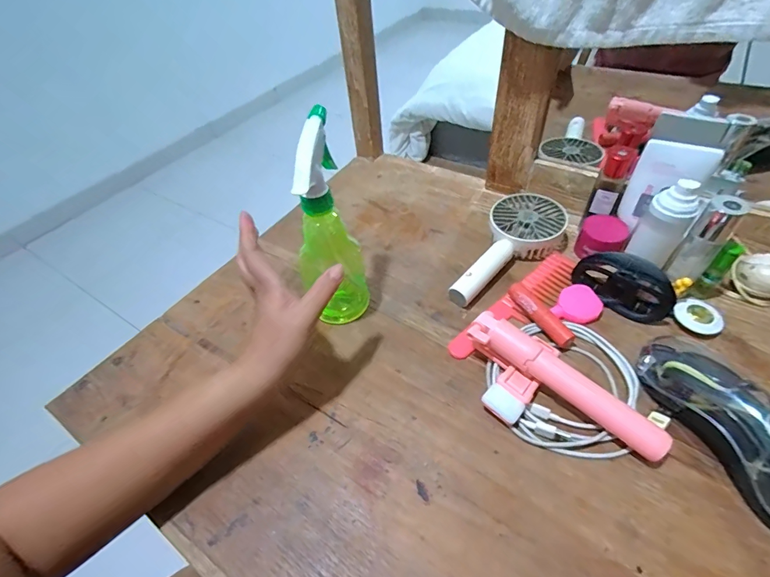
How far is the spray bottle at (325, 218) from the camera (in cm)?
40.0
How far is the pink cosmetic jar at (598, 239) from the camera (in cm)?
47.4
